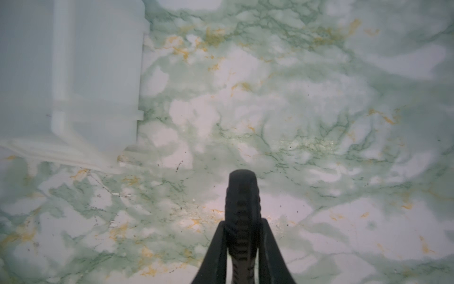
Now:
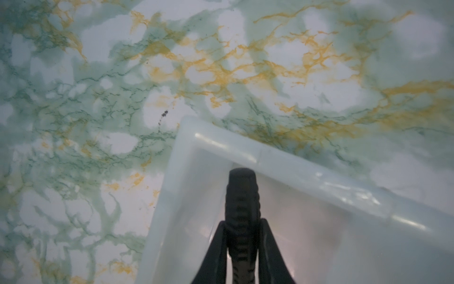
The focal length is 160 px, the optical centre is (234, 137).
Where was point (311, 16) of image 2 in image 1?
out of view
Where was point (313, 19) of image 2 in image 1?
out of view
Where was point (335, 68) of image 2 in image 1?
out of view
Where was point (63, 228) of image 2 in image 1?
out of view
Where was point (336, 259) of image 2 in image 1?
[142, 58]
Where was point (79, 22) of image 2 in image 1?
out of view
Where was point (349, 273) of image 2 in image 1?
[151, 65]
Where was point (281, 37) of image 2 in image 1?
out of view
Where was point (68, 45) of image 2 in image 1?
out of view
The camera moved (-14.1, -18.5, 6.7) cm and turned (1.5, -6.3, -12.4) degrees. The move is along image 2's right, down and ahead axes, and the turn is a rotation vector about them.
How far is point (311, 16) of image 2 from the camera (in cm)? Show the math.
Same point in image 1: out of view, so can't triangulate
Depth ≈ 13.1 cm
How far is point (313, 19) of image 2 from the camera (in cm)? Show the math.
Same point in image 1: out of view, so can't triangulate
Depth ≈ 13.0 cm
